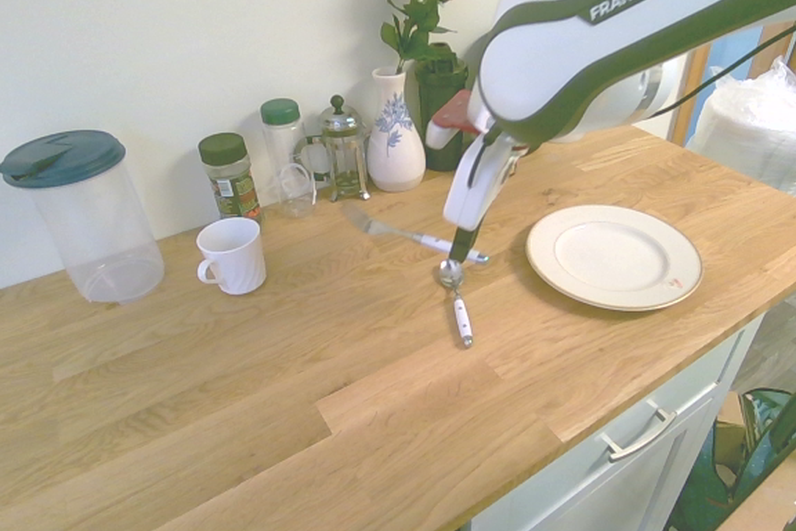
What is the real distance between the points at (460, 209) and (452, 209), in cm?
0.9
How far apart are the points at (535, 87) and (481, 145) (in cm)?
12.0
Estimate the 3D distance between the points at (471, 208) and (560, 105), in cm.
16.5
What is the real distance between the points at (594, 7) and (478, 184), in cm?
20.0
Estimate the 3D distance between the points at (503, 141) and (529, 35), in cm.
17.0
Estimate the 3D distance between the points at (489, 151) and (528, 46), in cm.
14.9
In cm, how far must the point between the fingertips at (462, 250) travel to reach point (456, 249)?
1.3
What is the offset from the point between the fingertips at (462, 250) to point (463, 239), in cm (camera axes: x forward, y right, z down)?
-2.6, 0.1, -1.3
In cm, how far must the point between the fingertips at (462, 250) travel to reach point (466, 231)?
4.3
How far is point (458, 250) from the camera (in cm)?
66.5
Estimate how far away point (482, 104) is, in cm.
53.2
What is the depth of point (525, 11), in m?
0.383
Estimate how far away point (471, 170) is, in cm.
49.9
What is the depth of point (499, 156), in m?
0.513
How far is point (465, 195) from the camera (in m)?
0.519
